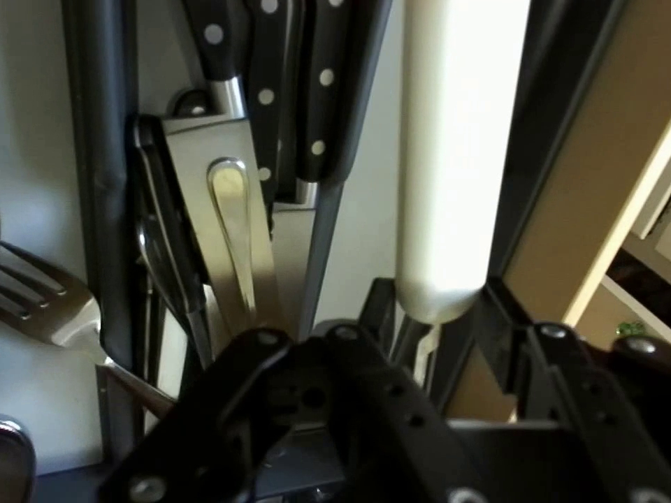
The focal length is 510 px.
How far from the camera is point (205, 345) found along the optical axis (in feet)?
0.943

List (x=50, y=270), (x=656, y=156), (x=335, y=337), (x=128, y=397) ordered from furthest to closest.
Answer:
(x=128, y=397)
(x=50, y=270)
(x=656, y=156)
(x=335, y=337)

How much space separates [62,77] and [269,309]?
6.10 inches

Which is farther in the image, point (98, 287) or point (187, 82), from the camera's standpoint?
point (98, 287)

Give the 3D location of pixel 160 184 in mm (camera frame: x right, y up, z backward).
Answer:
(-79, 30, -231)

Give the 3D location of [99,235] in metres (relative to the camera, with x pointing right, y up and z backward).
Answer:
(-0.111, 0.007, -0.242)

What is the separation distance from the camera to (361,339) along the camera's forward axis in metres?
0.121

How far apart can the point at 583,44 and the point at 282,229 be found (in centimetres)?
16.6

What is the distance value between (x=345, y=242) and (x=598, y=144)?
145 mm

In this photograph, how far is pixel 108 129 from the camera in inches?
8.00

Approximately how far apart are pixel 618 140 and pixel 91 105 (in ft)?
0.694

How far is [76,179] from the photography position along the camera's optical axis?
0.235m

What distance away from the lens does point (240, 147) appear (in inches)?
9.10

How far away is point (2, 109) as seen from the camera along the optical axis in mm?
210

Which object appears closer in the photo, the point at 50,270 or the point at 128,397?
the point at 50,270

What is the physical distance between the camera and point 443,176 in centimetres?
13.2

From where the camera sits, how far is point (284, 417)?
0.103 meters

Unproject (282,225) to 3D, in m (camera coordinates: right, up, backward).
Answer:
(-0.028, 0.014, -0.269)

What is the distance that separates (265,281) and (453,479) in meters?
0.219

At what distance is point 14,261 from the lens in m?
0.244

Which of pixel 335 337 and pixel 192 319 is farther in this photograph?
pixel 192 319

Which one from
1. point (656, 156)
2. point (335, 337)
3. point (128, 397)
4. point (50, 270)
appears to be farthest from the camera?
point (128, 397)

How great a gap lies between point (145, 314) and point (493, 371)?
0.201 metres
